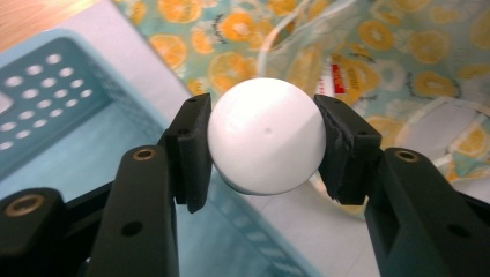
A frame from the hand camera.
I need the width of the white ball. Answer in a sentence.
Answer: To grasp the white ball, the gripper must open about 4.4cm.
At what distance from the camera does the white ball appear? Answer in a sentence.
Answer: From the lens, the white ball is about 8.8cm away.
